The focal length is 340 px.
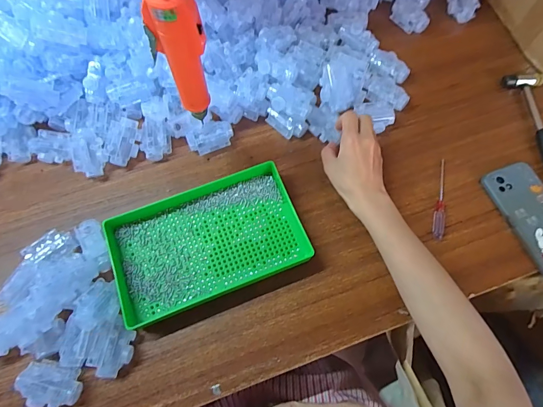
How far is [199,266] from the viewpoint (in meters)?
0.449

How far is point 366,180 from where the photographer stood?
432 millimetres

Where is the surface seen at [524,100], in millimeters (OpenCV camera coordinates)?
(407, -167, 550)

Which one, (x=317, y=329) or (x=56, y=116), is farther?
(x=56, y=116)

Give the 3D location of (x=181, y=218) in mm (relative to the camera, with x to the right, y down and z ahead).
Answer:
(-125, 21, 474)

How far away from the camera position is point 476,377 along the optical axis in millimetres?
322

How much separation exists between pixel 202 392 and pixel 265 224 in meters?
0.220

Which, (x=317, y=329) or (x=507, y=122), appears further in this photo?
(x=507, y=122)

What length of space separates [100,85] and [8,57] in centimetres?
11.4

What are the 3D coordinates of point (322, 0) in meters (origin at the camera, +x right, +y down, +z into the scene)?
(0.093, -0.371, 0.623)

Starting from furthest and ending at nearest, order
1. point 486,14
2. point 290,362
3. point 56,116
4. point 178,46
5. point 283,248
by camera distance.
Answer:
point 486,14 → point 56,116 → point 283,248 → point 290,362 → point 178,46

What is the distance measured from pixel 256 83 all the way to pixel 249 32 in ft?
0.342

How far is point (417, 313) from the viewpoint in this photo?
1.246 feet

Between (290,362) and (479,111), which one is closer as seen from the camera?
(290,362)

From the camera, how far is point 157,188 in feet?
1.649

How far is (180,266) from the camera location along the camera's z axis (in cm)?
44.9

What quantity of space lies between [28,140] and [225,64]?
0.311 m

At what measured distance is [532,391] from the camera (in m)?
0.897

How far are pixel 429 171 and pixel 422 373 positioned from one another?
315mm

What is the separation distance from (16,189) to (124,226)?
0.180 m

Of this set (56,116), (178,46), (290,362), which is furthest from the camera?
(56,116)

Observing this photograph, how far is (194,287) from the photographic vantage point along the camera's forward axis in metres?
0.438

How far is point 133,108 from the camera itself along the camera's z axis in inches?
20.89
